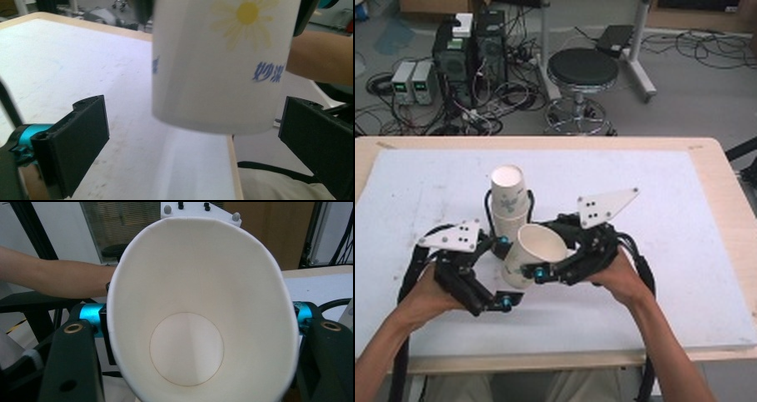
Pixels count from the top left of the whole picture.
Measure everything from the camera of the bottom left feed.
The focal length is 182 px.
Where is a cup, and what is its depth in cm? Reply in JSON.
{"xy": [199, 318], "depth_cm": 14.5}
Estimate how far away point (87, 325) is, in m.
0.070
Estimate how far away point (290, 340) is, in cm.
7.4
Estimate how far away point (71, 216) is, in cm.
191.4
